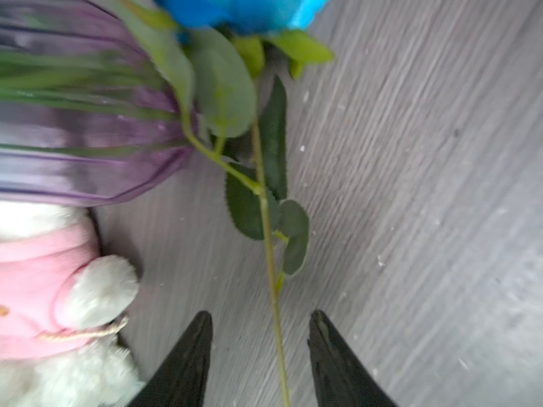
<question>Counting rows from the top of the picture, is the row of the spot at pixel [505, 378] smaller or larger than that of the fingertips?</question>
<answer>Larger</answer>
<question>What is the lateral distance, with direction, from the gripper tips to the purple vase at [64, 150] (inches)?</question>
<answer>3.0 inches to the left</answer>
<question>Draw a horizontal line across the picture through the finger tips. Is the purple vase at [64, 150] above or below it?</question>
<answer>Above</answer>
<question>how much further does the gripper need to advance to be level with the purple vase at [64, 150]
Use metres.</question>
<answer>Roughly 0.026 metres</answer>
